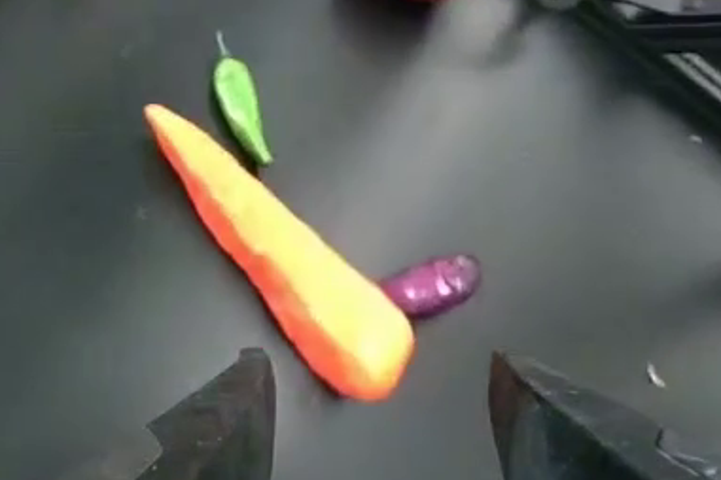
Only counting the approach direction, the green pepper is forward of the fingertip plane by 7.1 inches.
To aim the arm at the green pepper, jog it 2.0 inches to the left and 1.7 inches up.
